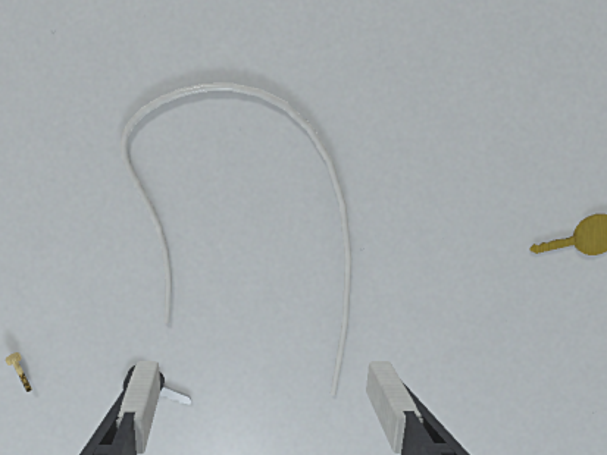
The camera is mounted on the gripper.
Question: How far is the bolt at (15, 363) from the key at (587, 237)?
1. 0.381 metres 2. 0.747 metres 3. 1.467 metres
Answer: 1

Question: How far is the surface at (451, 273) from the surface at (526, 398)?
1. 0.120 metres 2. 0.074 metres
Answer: 1

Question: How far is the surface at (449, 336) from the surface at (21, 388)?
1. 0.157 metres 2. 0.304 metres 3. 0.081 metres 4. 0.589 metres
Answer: 2

